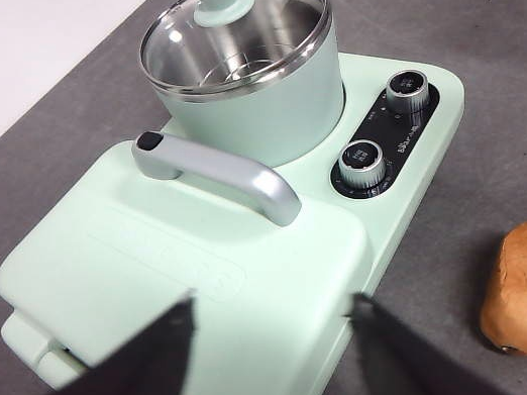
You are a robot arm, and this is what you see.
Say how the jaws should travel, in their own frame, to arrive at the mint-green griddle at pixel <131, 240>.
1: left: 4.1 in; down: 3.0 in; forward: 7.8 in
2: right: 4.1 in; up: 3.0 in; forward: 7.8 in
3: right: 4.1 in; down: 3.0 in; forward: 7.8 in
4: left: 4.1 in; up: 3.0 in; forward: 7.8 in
1: left: 4.1 in; down: 3.0 in; forward: 7.8 in
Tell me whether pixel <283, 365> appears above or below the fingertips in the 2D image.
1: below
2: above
1: below
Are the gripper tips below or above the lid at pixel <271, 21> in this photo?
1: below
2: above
1: below
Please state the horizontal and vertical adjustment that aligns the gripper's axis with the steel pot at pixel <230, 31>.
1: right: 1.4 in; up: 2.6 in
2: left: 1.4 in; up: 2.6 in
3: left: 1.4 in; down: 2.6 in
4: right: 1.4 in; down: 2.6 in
2: left: 1.4 in; up: 2.6 in
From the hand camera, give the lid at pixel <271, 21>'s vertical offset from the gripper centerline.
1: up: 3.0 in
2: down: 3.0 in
1: up: 3.0 in
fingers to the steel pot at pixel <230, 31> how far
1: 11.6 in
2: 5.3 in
1: 11.6 in
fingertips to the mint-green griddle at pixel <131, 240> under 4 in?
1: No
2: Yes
1: No
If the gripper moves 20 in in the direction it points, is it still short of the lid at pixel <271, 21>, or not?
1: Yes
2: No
2: No
